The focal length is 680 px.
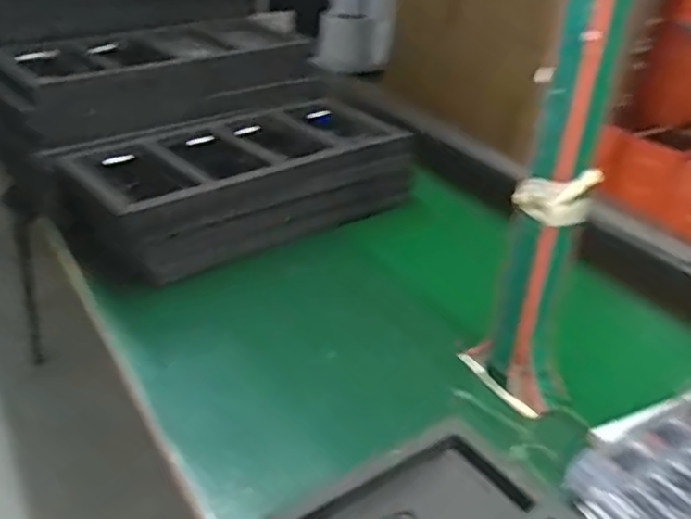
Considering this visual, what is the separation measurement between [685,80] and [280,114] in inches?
32.17

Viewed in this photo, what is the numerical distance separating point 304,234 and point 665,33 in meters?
0.832

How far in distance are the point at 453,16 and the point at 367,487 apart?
1.059 m

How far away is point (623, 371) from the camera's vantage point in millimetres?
948

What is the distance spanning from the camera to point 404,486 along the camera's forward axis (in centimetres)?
62.7

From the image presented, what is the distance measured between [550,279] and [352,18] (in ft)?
4.493

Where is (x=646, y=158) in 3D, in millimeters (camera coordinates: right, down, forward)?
(509, -172, 1144)

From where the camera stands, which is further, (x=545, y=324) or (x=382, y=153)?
(x=382, y=153)

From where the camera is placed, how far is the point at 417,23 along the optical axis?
1427 millimetres

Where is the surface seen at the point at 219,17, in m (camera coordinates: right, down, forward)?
(-0.273, -0.523, 1.459)

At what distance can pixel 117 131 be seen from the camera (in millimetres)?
1108

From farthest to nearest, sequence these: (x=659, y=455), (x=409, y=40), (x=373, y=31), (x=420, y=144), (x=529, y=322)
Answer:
(x=373, y=31), (x=409, y=40), (x=420, y=144), (x=529, y=322), (x=659, y=455)

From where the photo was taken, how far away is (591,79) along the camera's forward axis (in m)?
0.569

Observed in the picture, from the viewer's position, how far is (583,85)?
572mm

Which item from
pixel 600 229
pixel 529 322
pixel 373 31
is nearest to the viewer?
pixel 529 322

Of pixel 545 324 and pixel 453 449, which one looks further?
pixel 545 324

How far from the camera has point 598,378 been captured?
0.958 m

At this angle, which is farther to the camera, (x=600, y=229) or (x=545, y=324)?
(x=600, y=229)

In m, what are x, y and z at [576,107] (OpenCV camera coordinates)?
(0.199, -0.130, 0.582)

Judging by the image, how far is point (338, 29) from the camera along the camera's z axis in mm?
1875

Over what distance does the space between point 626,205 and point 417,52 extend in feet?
1.799

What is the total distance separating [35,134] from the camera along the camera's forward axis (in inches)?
42.06

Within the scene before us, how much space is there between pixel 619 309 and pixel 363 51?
1.205 m
